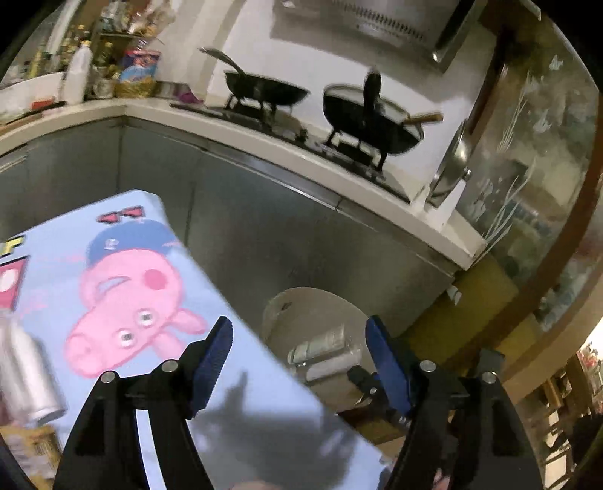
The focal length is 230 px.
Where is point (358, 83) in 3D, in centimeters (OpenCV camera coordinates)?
(25.5, -73.9, 73.8)

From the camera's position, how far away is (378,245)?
530mm

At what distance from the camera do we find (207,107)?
1.997 ft

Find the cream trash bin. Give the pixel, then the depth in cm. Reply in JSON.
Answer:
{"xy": [279, 305], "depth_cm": 35.3}

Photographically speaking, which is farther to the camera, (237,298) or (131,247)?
(237,298)

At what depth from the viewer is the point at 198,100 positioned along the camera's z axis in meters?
0.729

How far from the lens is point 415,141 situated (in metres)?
0.526

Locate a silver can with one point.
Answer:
(26,373)

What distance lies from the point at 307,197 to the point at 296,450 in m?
0.483

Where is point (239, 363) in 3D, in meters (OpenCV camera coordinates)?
(-0.060, 0.106, 0.213)

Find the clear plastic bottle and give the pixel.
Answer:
(324,341)

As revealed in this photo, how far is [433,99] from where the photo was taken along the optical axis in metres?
0.673

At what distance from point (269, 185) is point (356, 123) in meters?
0.276

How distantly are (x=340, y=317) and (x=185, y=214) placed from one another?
535 millimetres

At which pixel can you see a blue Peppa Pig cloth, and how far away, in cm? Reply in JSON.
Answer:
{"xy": [124, 287], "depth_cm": 21.3}

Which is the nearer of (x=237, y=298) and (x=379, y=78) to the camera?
(x=379, y=78)

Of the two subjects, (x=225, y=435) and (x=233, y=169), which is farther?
(x=233, y=169)

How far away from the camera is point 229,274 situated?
0.708 metres

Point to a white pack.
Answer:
(328, 368)

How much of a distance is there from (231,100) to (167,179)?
0.388 metres

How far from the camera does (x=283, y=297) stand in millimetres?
363

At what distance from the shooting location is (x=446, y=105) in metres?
0.667
